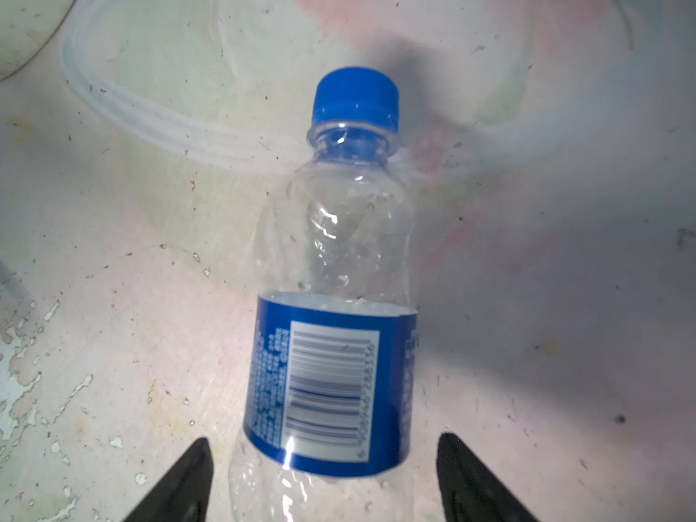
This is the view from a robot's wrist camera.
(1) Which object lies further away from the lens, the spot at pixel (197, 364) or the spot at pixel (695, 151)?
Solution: spot at pixel (197, 364)
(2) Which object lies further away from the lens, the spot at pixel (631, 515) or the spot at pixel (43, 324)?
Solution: spot at pixel (43, 324)
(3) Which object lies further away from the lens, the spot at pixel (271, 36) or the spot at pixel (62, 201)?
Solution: spot at pixel (62, 201)
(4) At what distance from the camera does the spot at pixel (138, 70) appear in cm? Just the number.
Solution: 16.2
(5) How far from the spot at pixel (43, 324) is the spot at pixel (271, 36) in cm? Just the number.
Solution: 20.2
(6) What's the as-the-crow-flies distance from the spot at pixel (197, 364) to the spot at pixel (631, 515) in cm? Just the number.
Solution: 18.7
